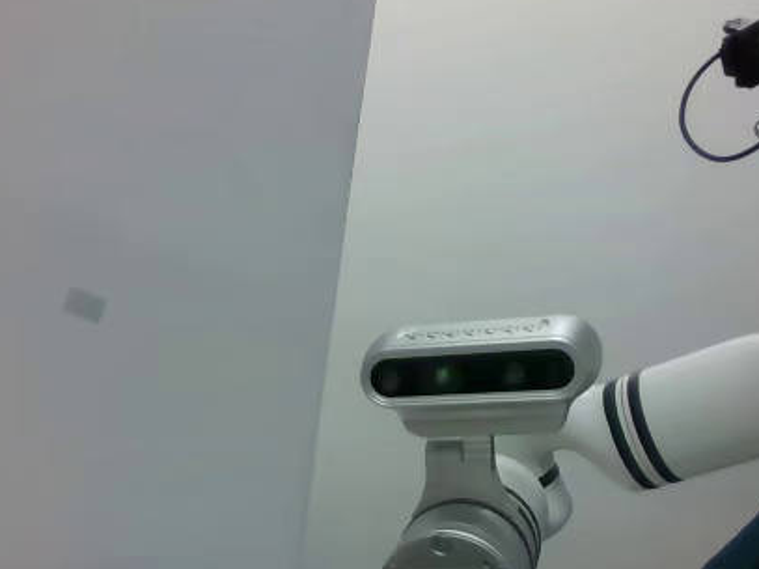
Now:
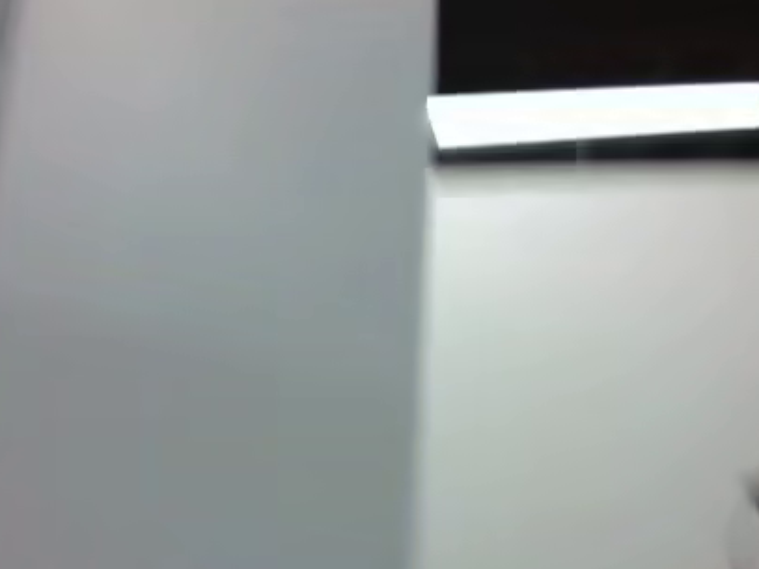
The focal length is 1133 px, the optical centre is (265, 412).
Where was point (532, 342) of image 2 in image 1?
out of view
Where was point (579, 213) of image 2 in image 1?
out of view
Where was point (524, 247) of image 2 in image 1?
out of view
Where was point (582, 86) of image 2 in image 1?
out of view
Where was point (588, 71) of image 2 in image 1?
out of view
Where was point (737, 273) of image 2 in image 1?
out of view
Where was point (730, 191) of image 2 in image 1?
out of view
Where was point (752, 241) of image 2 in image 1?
out of view
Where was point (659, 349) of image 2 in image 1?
out of view
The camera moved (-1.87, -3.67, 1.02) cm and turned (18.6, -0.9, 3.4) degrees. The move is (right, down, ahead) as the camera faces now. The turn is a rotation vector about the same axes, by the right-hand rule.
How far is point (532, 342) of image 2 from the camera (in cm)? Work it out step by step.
Match in image 1: out of view, so can't triangulate
Estimated depth ≈ 111.8 cm
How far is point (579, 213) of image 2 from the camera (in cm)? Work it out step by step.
Match in image 1: out of view, so can't triangulate
Estimated depth ≈ 115.6 cm
